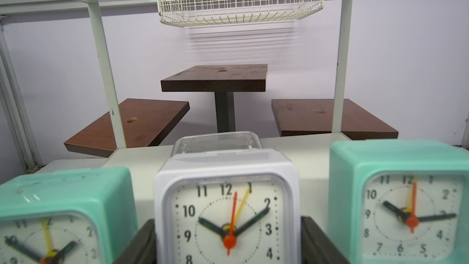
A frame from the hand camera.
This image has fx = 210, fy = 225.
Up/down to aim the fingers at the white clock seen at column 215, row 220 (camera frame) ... Up
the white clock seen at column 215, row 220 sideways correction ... 0.5 cm to the left
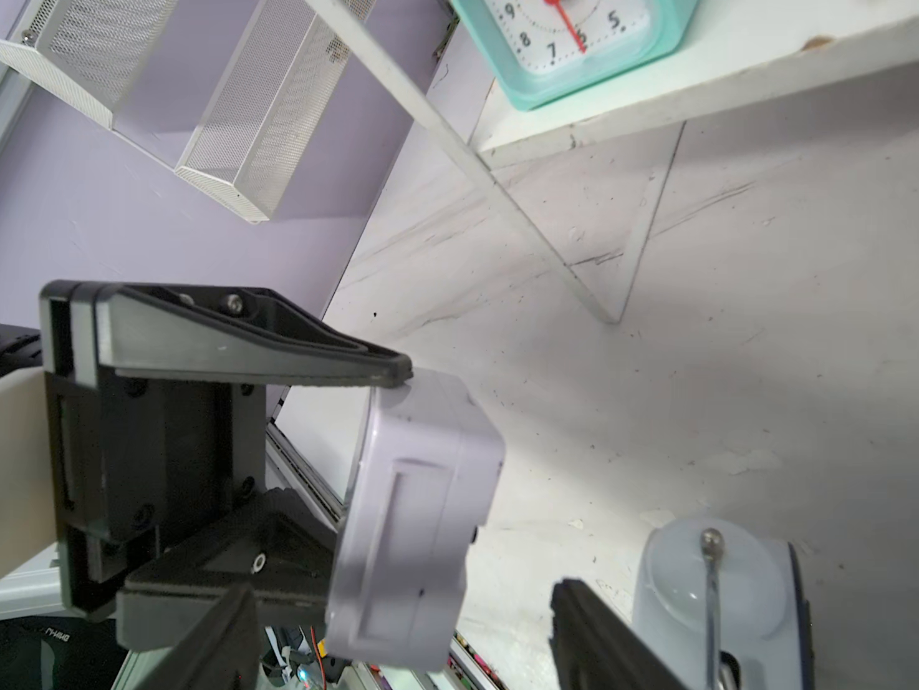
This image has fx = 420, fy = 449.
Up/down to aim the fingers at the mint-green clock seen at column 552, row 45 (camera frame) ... Up
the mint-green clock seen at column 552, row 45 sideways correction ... 5.1 cm to the right
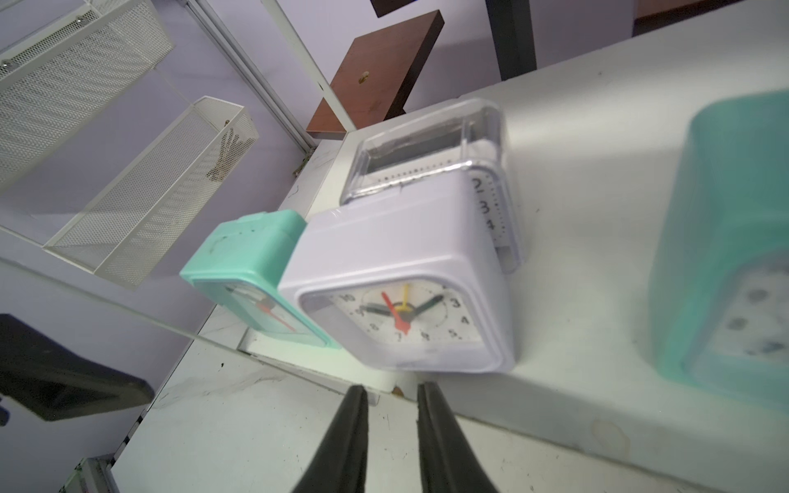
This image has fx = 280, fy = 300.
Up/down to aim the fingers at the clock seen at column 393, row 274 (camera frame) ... Up
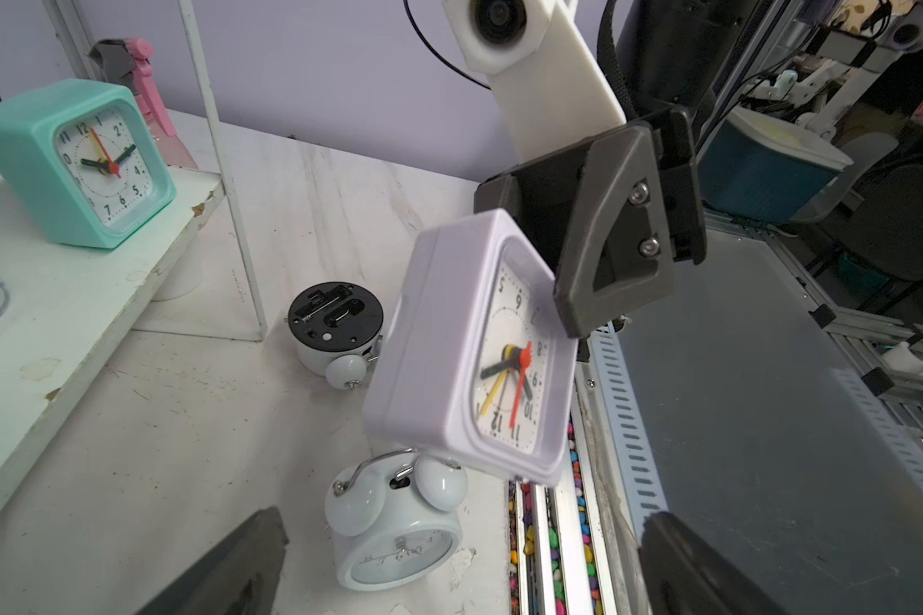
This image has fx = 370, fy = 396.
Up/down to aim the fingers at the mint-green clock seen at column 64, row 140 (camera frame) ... Up
